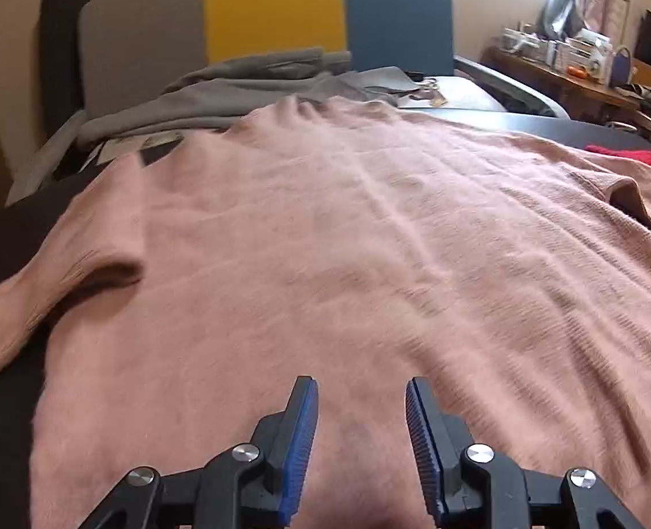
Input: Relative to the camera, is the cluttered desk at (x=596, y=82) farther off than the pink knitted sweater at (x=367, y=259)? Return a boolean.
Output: True
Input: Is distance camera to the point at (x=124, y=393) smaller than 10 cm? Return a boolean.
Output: False
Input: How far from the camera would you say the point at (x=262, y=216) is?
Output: Roughly 26.0 cm.
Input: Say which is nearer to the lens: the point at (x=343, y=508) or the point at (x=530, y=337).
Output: The point at (x=343, y=508).
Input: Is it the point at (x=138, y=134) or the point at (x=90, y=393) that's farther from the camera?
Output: The point at (x=138, y=134).
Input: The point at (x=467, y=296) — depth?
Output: Roughly 18.8 cm.
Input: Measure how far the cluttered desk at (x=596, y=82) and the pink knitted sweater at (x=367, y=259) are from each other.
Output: Roughly 164.7 cm.
